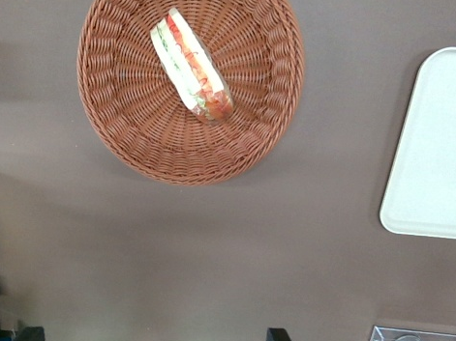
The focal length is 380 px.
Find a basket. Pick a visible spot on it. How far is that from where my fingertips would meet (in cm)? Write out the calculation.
Where the fingertips would meet: pixel (158, 333), depth ≈ 16.3 cm
Basket: pixel (243, 17), depth ≈ 49.3 cm
Ahead = object depth - fingertip depth = 49.3 - 16.3 = 33.0 cm
Right of the fingertips ≈ 8.7 cm
Down from the fingertips ≈ -31.1 cm
Straight-line distance = sqrt(ahead^2 + right^2 + down^2) = sqrt(33.0^2 + 8.7^2 + (-31.1)^2) = 46.2 cm
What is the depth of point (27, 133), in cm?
59.0
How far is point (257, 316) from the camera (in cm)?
67.0
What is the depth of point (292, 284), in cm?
64.0
